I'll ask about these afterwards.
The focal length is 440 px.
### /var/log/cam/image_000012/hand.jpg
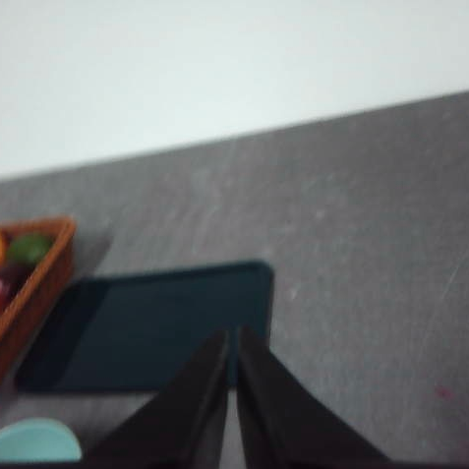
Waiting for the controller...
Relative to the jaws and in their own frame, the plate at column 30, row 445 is 16.2 centimeters left, 21.7 centimeters down and 17.0 centimeters forward.
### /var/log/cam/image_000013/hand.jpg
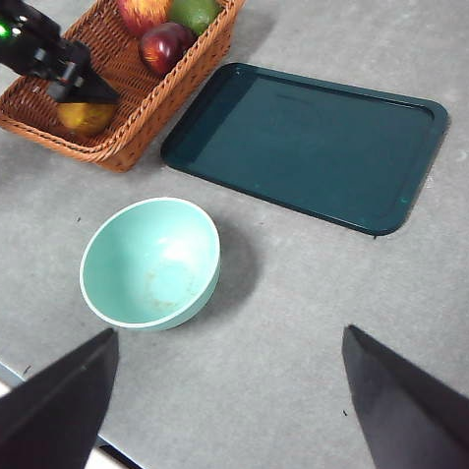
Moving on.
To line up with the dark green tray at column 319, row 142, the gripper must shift right.
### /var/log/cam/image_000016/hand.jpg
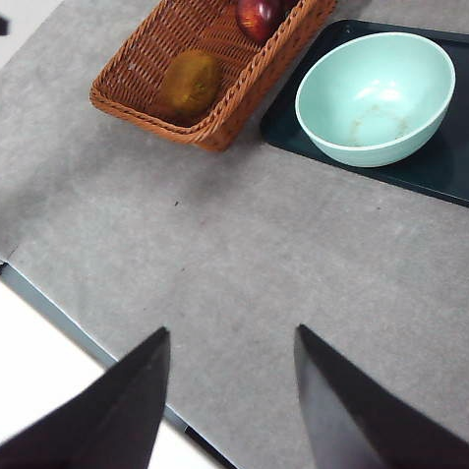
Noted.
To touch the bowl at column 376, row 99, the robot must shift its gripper 13.1 centimeters right, 4.1 centimeters up and 31.5 centimeters forward.
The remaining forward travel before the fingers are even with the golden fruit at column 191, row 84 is 36.9 centimeters.
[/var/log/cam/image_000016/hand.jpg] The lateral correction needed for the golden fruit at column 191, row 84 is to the left.
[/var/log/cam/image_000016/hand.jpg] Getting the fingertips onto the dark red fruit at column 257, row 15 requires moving 2.8 centimeters right, 11.6 centimeters up and 38.8 centimeters forward.
